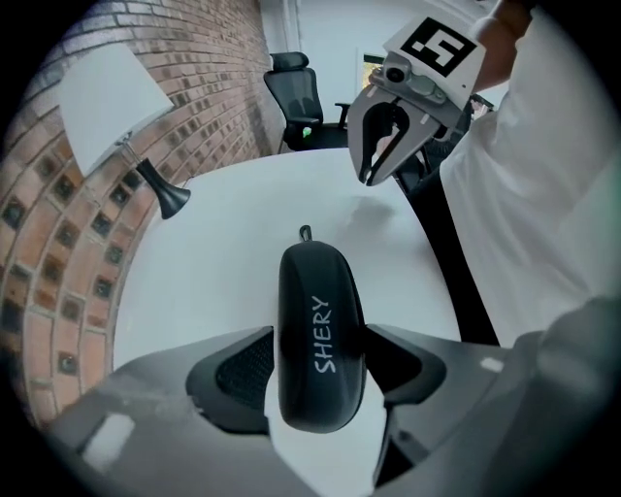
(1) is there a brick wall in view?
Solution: yes, there's a brick wall on the left.
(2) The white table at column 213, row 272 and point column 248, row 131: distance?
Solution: 117.2 centimetres
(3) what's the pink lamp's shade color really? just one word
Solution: white
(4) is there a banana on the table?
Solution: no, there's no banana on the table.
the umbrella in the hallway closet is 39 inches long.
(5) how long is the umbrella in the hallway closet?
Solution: it's 39 inches long.
